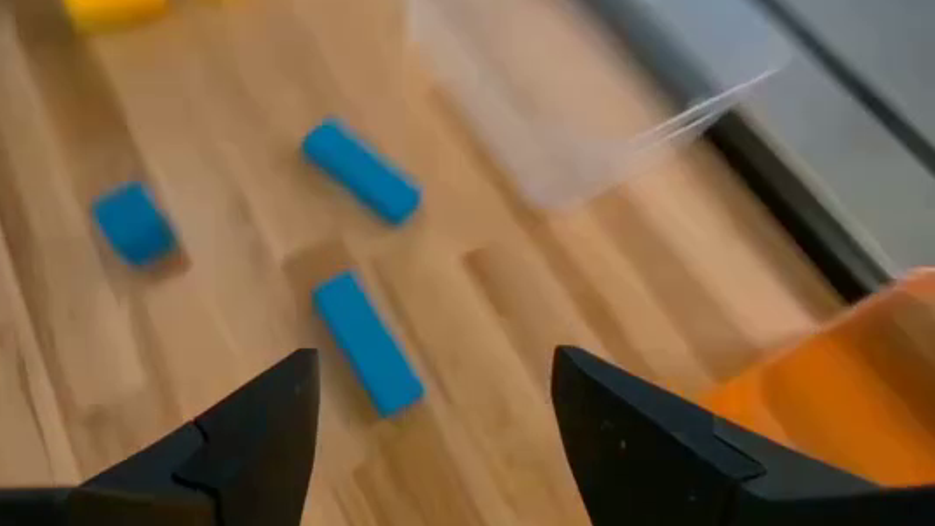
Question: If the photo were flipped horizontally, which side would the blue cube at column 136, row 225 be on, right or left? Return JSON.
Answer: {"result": "right"}

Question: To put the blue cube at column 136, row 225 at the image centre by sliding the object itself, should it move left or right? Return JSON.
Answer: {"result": "right"}

